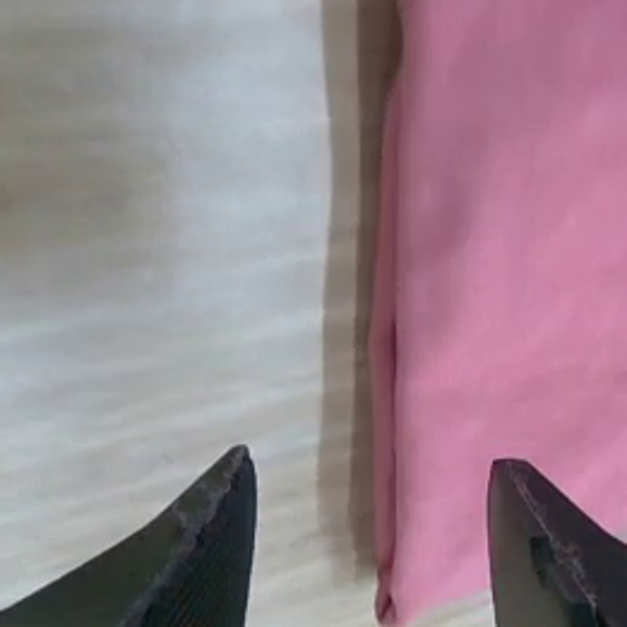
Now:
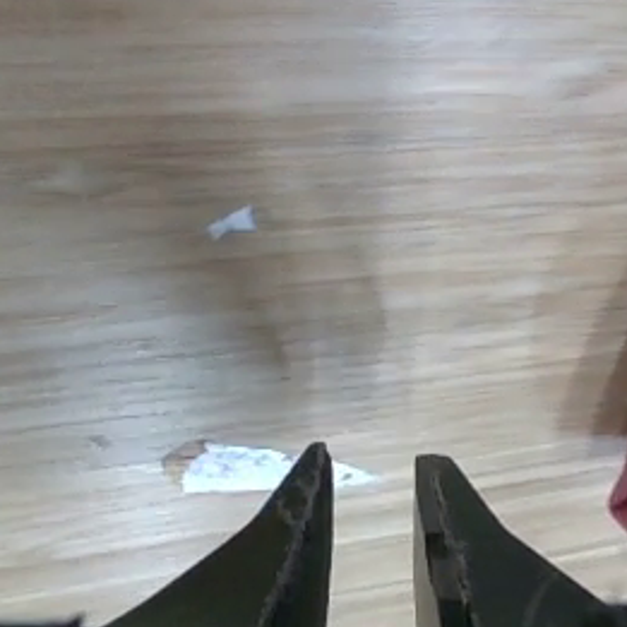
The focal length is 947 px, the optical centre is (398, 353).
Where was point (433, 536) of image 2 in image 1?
on the gripper
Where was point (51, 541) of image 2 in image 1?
out of view
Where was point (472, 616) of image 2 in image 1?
on the gripper
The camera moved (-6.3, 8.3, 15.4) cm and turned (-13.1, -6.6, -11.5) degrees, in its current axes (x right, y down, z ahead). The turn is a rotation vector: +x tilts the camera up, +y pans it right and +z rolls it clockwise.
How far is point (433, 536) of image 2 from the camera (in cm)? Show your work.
Match in image 1: it moves with the camera, so can't triangulate
Estimated depth ≈ 10.6 cm
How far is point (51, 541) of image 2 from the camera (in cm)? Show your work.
Match in image 1: out of view, so can't triangulate
Estimated depth ≈ 15.8 cm
